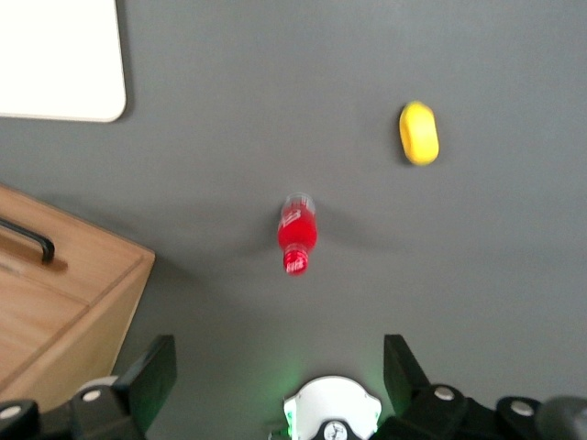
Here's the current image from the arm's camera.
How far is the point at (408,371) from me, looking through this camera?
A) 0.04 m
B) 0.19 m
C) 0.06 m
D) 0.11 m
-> D
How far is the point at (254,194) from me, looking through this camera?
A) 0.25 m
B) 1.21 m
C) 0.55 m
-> C
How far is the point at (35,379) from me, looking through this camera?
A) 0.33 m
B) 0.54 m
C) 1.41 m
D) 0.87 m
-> A
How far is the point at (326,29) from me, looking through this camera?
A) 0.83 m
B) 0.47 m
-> B
